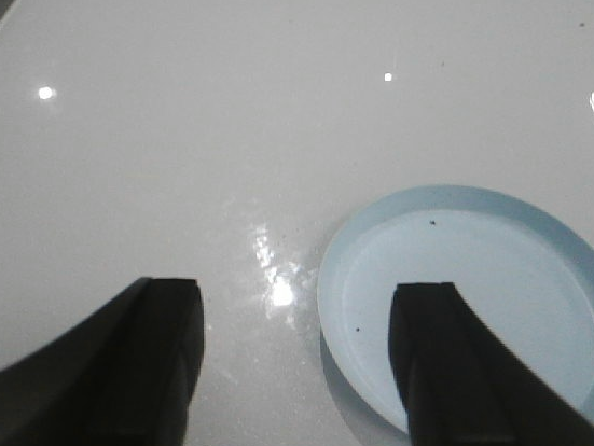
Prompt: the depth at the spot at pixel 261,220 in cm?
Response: 39.3

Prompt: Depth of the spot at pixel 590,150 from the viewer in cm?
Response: 42.6

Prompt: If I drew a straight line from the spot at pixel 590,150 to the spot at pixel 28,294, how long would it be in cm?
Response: 43.4

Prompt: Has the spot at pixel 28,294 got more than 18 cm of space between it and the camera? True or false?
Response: True

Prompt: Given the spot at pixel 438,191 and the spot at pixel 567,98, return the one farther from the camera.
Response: spot at pixel 567,98

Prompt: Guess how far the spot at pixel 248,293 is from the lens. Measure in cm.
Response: 35.6

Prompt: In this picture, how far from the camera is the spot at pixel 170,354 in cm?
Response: 9.2

